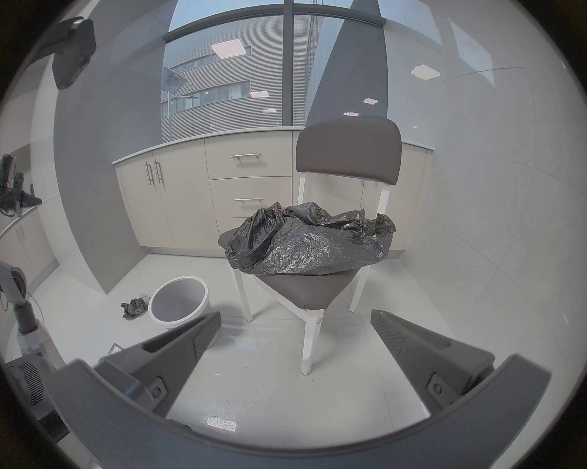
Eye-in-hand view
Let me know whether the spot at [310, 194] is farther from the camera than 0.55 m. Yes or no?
Yes
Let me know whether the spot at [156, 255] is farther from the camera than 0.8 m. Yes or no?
Yes
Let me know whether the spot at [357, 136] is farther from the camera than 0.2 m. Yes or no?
Yes
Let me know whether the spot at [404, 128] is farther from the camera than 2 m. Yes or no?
No
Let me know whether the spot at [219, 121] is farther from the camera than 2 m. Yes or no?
No
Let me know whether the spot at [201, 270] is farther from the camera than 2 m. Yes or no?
No
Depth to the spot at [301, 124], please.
From where the picture was taken, the spot at [301, 124] is about 1.016 m away.
